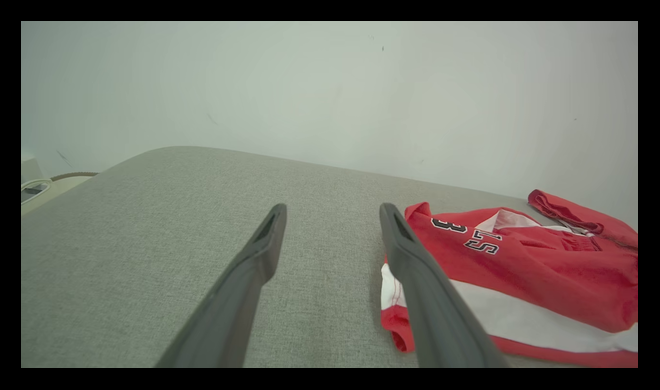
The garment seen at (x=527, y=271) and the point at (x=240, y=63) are 62 centimetres apart.
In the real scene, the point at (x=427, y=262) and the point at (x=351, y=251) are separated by 18 centimetres, point to point.
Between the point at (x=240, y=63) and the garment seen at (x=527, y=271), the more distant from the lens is the point at (x=240, y=63).
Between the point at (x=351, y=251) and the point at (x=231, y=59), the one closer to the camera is the point at (x=351, y=251).
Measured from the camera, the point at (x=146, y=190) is 30 centimetres away.
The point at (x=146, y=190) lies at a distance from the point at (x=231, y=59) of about 38 centimetres.
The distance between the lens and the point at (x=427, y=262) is 7 centimetres.
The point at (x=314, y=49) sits 52 centimetres from the camera.
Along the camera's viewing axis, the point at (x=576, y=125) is 59 centimetres out.
